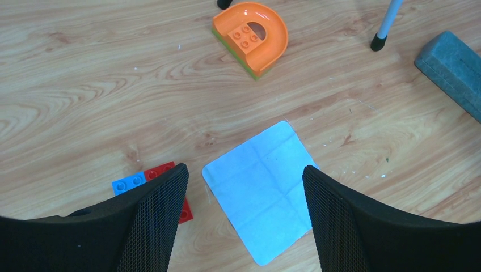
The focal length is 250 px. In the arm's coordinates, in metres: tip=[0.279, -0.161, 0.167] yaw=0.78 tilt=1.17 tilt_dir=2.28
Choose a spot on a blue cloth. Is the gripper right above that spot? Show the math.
Blue cloth: at (253, 177)
Spot straight below the gripper: (222, 189)
Error right in the picture ≈ 0.039 m
Error up in the picture ≈ 0.016 m
Picture right, in the arm's axes = (cos(yaw), sin(yaw)) = (cos(0.78), sin(0.78)) = (0.711, 0.703)
Picture up, in the arm's axes = (-sin(yaw), cos(yaw)) = (-0.703, 0.711)
Move = error right · picture right + error up · picture up = 0.039 · (0.711, 0.703) + 0.016 · (-0.703, 0.711) = (0.016, 0.039) m
Goal = tip + move = (0.279, -0.161) + (0.016, 0.039) = (0.295, -0.122) m
Length of the move = √(0.016² + 0.039²) = 0.042 m
Lined up (within 0.02 m)? 0.042 ≥ 0.02, so no
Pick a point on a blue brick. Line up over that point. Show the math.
Blue brick: at (119, 185)
Spot straight below the gripper: (222, 189)
Error right in the picture ≈ -0.105 m
Error up in the picture ≈ -0.004 m
Picture right, in the arm's axes = (cos(yaw), sin(yaw)) = (cos(0.78), sin(0.78)) = (0.711, 0.703)
Picture up, in the arm's axes = (-sin(yaw), cos(yaw)) = (-0.703, 0.711)
Move = error right · picture right + error up · picture up = -0.105 · (0.711, 0.703) + (-0.004) · (-0.703, 0.711) = (-0.072, -0.077) m
Goal = tip + move = (0.279, -0.161) + (-0.072, -0.077) = (0.207, -0.238) m
Length of the move = √((-0.072)² + (-0.077)²) = 0.105 m
Already lined up (within 0.02 m)? 0.105 ≥ 0.02, so no
